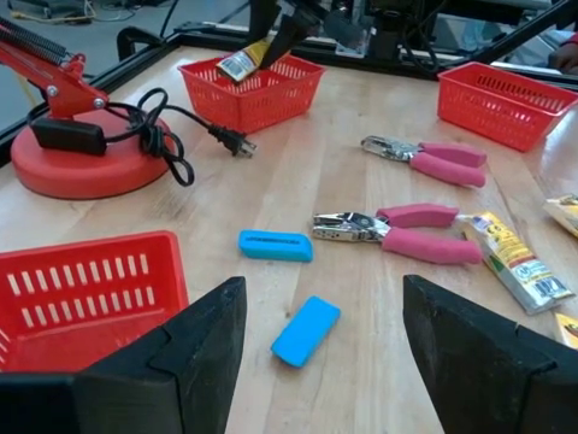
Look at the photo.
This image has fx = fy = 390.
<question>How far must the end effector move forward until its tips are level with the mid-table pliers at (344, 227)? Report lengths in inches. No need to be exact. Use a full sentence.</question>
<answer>Only counting the approach direction, the mid-table pliers at (344, 227) is forward of the fingertip plane by 8 in.</answer>
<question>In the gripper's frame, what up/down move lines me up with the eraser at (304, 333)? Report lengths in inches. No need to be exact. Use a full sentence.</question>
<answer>The TCP, moving up or down in the gripper's own frame to center on the eraser at (304, 333), needs to go 4 in down.</answer>
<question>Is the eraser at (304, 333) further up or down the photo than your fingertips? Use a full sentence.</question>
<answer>In the photo, the eraser at (304, 333) appears further down.</answer>
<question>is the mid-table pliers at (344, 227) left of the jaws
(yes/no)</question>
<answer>no</answer>
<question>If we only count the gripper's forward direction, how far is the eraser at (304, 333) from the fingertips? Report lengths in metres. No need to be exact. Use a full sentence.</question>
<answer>Measured along the approach axis, the fingertips are short of the eraser at (304, 333) by 0.11 m.</answer>
